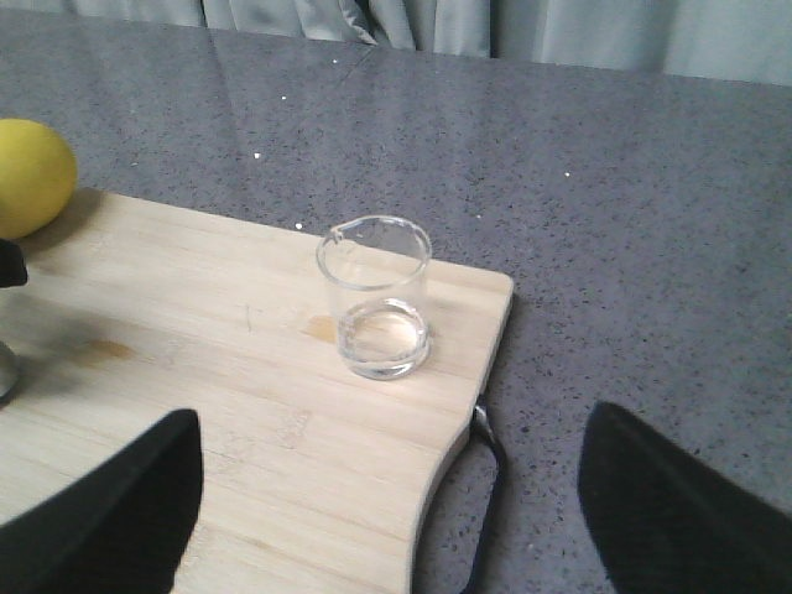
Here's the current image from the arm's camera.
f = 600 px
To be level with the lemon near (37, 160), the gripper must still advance 9.8 in.
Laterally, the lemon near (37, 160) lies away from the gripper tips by 7.9 in to the left.
